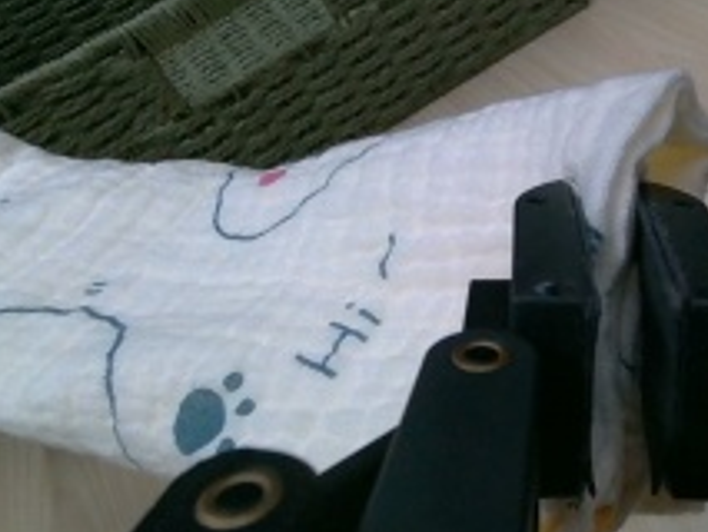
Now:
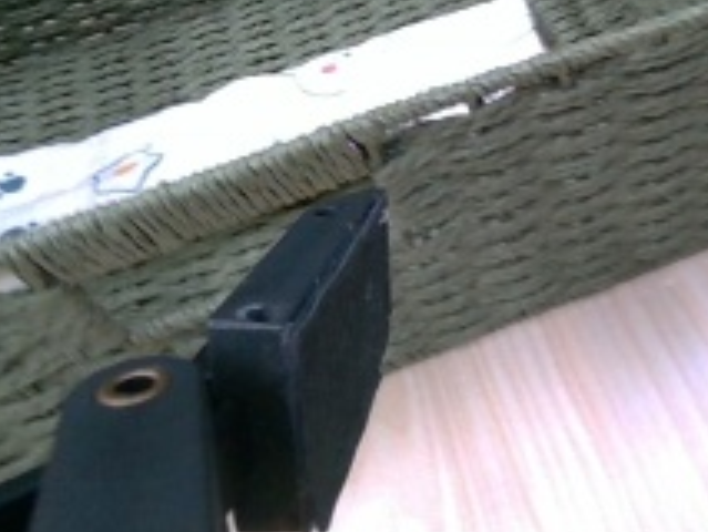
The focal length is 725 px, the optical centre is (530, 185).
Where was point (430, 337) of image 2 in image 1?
[375, 111]
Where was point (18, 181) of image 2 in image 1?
hidden
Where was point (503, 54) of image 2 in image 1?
out of view
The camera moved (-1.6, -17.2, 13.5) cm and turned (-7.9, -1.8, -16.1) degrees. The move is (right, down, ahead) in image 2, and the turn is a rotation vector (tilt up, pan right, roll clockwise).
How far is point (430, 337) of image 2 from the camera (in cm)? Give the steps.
Match in image 1: (375, 111)
Lens distortion: small
Without the rotation = (375, 111) rotated by (7.9, 1.8, 16.1) degrees = (436, -28)
Parallax in y = -28 - 337 = -365 px
Pixels from centre = -28 - 185 = -213 px
Depth = (focal length · move down - pixels from centre · move ahead) / parallax = (725 · (-17.2) - (-213) · 13.5) / (-365) = (-12470 - (-2875.5)) / (-365) = -9594.5 / (-365) = 26.3 cm
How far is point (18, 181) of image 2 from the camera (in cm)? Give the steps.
Match in image 1: hidden, so can't triangulate
Depth ≈ 30.9 cm
